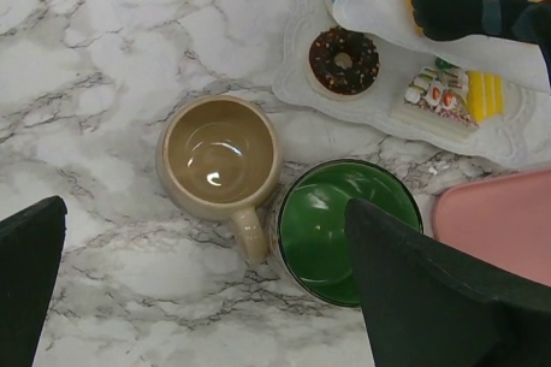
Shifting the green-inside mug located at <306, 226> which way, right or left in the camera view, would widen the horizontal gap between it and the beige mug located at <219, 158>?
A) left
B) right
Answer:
B
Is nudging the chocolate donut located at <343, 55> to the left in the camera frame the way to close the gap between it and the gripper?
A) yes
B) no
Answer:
A
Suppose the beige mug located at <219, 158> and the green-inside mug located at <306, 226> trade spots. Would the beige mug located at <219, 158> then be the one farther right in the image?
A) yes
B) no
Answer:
A
